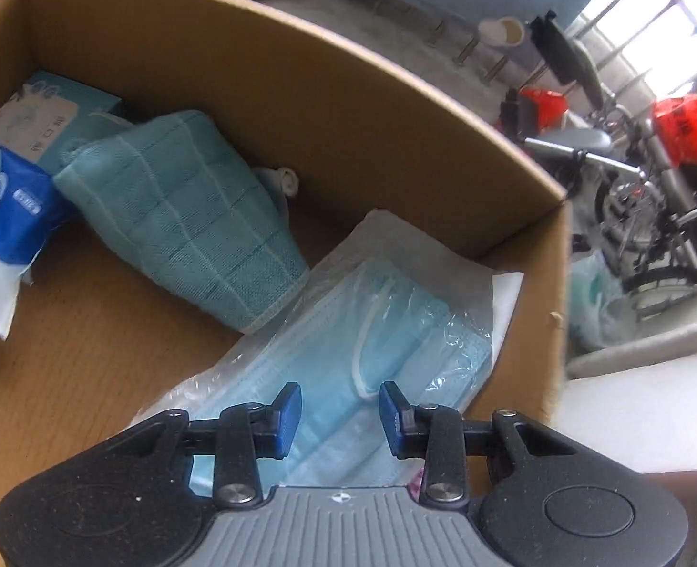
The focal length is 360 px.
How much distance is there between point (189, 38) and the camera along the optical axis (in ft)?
0.35

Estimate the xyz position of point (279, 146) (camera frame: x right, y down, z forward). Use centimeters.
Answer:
(-3.2, -6.3, 15.4)

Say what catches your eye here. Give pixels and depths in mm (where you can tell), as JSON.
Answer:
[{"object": "box", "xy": [511, 228]}, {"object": "mask bag", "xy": [368, 333]}, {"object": "teal cloth", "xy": [192, 214], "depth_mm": 139}, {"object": "wheelchair", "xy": [654, 209]}]

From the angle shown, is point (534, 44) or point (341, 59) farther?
point (534, 44)

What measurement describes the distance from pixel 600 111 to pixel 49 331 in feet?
3.79

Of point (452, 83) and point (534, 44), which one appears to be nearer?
point (534, 44)

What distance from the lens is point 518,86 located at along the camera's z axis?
1.17 metres

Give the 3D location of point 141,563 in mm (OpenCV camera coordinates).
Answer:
(-33, 43, 36)

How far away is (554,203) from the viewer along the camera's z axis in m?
0.11

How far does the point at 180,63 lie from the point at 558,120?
3.804 feet

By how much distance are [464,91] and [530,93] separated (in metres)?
0.28

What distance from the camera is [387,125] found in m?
0.12

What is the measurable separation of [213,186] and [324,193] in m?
0.05

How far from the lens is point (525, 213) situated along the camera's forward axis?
12.6cm

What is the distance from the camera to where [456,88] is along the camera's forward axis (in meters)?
1.11

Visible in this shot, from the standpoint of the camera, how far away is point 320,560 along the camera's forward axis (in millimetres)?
44

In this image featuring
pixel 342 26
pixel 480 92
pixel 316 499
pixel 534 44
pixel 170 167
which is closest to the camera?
pixel 316 499

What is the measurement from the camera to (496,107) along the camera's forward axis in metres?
1.16
